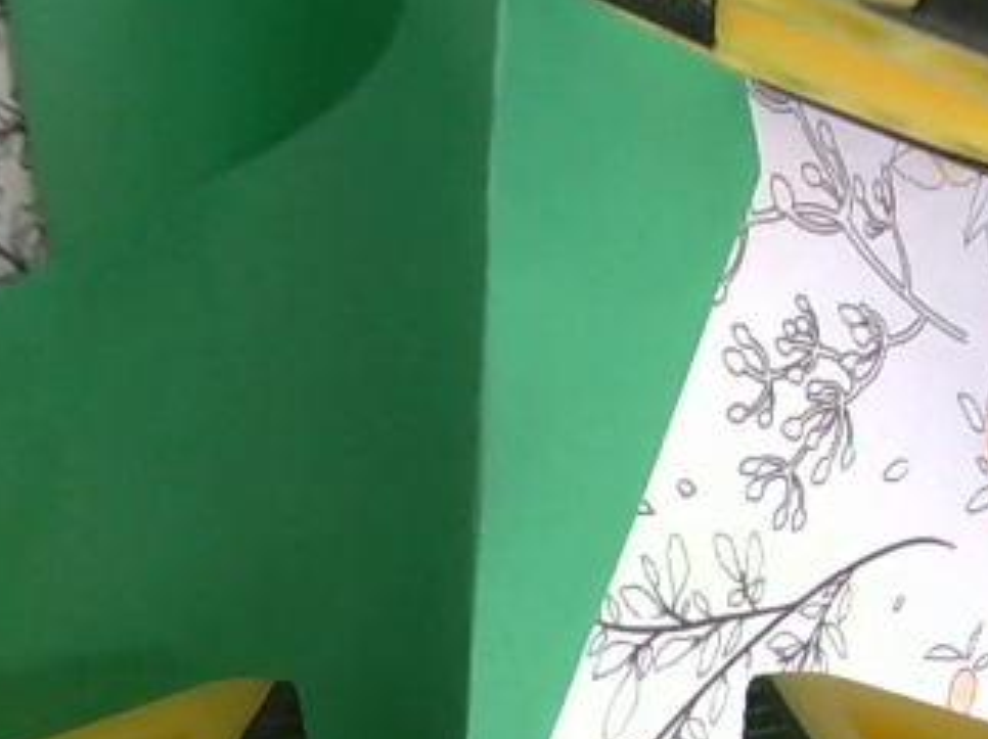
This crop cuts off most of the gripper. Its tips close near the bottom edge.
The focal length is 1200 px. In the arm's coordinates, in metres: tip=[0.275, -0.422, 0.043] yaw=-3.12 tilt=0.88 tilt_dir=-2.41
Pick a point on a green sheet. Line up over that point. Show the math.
Green sheet: pixel (317, 418)
Spot straight below the gripper: (451, 705)
Gap right in the image ≈ -0.012 m
Gap up in the image ≈ 0.024 m
Image right, in the arm's axes = (cos(yaw), sin(yaw)) = (cos(-3.12), sin(-3.12)) = (-1.000, -0.022)
Image up, in the arm's axes = (-sin(yaw), cos(yaw)) = (0.022, -1.000)
Move = gap right × image right + gap up × image up = -0.012 × (-1.000, -0.022) + 0.024 × (0.022, -1.000) = (0.013, -0.024) m
New position = tip + move = (0.275, -0.422) + (0.013, -0.024) = (0.288, -0.446) m
Length of the move = √(0.013² + (-0.024)²) = 0.027 m
Lined up to begin with (within 0.02 m)? 0.027 ≥ 0.02, so no
